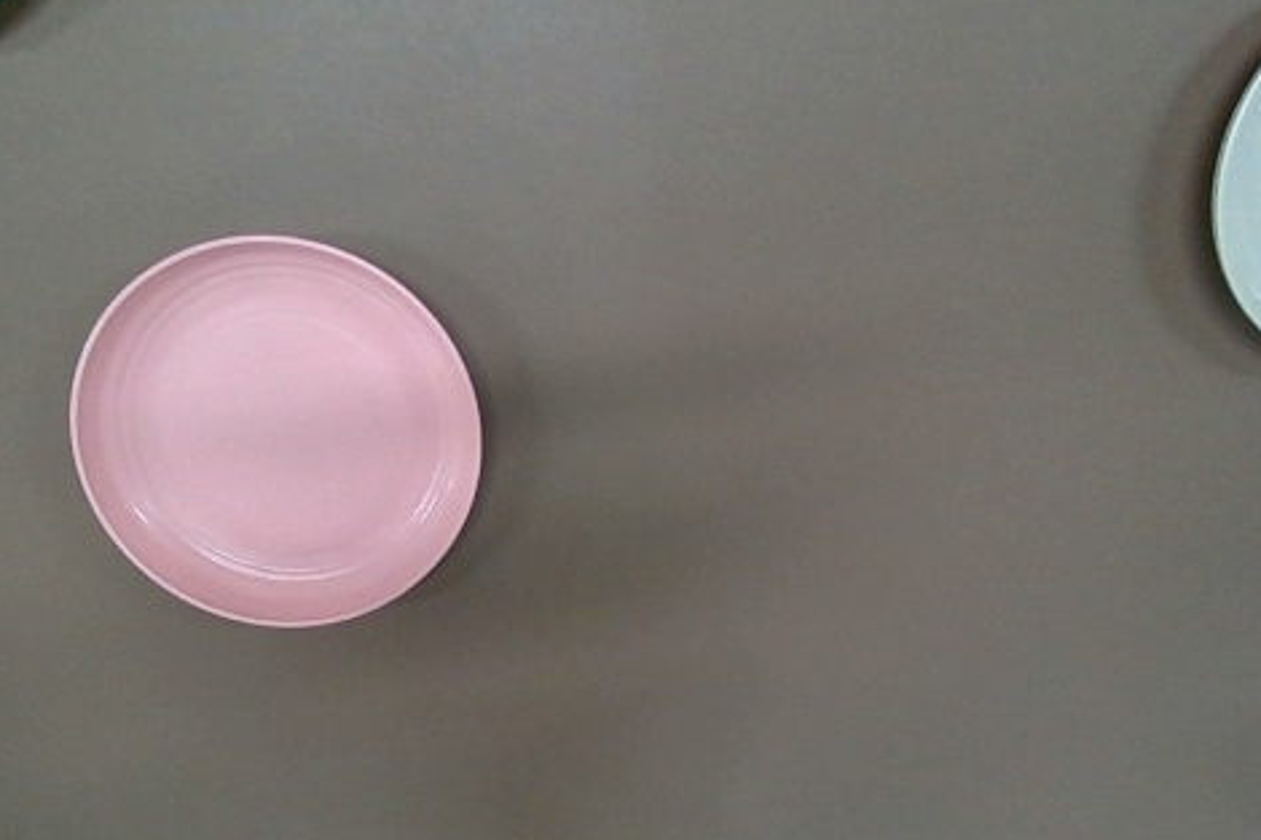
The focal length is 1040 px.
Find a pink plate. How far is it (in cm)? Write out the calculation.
Position in the image: (275, 433)
Endpoints: (71, 432), (481, 432)
Size in the image = 481 - 71 = 410 px
Real size ~ 19.9 cm
Distance from the camera = focal length * real size / size in the image = 1040 * 19.9 / 410 = 50.5 cm
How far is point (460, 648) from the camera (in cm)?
57.4
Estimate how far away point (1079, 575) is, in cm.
58.2
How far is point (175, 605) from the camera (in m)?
0.557
